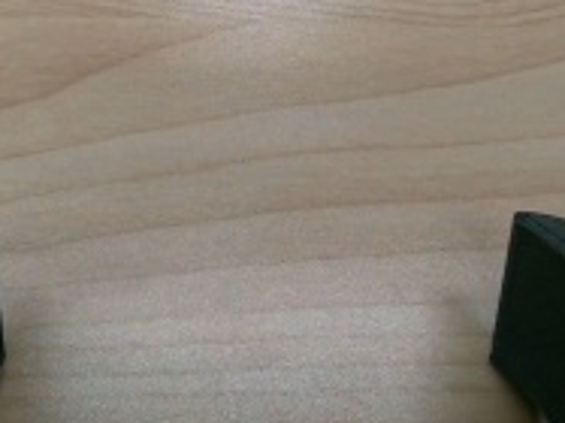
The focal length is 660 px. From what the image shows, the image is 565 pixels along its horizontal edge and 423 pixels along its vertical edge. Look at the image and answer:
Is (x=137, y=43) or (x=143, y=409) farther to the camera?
(x=137, y=43)

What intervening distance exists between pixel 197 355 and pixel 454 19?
3.62 inches

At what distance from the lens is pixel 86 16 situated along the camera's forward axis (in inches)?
5.35

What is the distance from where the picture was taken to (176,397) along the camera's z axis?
10.1cm

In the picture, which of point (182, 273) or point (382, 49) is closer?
point (182, 273)

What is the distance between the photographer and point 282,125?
129 mm

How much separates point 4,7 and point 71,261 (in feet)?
0.206

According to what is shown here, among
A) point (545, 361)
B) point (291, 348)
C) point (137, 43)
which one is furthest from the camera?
point (137, 43)

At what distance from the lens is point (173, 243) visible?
11.4 centimetres

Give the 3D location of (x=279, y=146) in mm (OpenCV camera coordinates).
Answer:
(-1, -12, 126)

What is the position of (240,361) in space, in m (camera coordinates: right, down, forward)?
(-0.007, 0.024, 0.106)

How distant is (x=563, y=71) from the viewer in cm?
14.4

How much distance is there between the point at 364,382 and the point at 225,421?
2.3 centimetres

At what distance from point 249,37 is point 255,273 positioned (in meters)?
0.054

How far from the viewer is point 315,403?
10.4 centimetres

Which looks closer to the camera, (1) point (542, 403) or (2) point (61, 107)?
(1) point (542, 403)

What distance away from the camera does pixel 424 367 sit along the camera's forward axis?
0.109m

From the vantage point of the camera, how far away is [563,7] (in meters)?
0.153

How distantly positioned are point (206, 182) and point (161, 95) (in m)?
0.022

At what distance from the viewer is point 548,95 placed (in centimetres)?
14.0

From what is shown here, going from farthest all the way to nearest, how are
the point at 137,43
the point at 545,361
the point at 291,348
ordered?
the point at 137,43 → the point at 291,348 → the point at 545,361

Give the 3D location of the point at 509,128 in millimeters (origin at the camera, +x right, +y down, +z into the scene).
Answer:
(43, -16, 135)

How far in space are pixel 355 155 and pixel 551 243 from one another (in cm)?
4.9
